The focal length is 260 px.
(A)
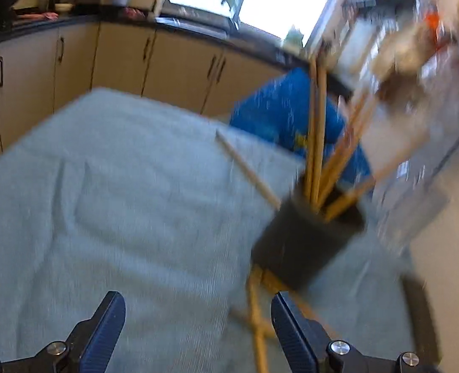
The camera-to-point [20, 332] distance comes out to 12 centimetres.
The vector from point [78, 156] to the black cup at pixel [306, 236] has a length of 27 centimetres.
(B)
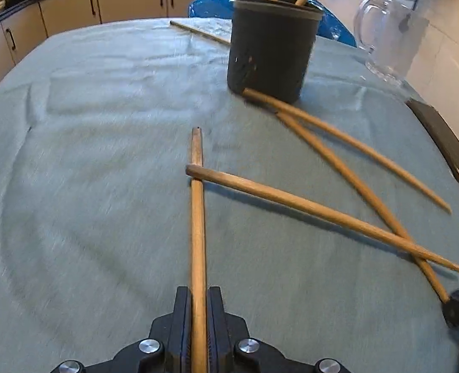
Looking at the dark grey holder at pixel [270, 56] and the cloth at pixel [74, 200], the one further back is the dark grey holder.
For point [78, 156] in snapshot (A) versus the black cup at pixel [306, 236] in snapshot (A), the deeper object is point [78, 156] in snapshot (A).
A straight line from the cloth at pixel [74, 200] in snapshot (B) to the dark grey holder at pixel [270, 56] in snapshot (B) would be 19 centimetres long.
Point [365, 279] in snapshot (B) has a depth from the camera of 14 centimetres.
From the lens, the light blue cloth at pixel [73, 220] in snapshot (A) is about 21 centimetres away.
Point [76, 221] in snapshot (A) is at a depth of 21 centimetres.
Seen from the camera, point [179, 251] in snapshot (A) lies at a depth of 24 centimetres.
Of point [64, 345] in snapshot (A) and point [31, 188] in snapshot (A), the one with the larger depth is point [31, 188] in snapshot (A).
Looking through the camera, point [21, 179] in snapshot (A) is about 22 centimetres away.
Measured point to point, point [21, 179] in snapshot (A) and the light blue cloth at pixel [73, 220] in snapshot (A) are 9 centimetres apart.
